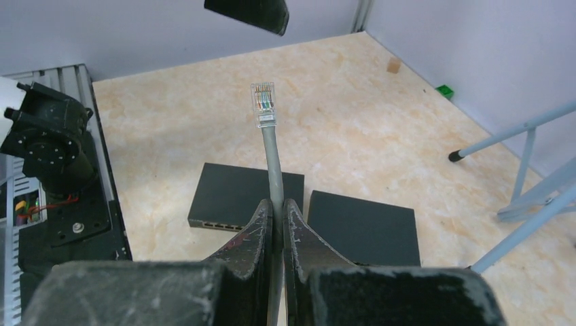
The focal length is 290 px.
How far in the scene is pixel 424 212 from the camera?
1.575ft

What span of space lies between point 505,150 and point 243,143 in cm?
53.1

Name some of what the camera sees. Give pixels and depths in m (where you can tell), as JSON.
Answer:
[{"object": "gray cable", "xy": [272, 163]}, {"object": "black switch", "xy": [234, 191], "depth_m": 0.434}]

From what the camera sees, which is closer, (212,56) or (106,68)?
(106,68)

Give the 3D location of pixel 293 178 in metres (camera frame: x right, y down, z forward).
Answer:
(0.008, 0.021, 0.461)

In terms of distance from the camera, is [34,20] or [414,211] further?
[34,20]

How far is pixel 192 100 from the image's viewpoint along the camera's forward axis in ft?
1.901

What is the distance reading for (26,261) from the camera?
0.358 meters

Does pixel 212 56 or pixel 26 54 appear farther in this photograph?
pixel 212 56

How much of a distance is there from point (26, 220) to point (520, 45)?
2.853 ft

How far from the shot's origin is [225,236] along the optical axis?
41.6 cm

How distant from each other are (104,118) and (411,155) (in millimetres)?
571

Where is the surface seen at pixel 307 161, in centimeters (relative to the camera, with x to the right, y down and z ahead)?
(3.3, -0.5, 51.7)

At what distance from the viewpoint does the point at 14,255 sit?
1.190 feet

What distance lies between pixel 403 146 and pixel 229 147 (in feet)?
1.087

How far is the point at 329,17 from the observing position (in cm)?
82.2

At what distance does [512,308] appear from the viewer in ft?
1.307

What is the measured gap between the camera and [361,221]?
0.427 m
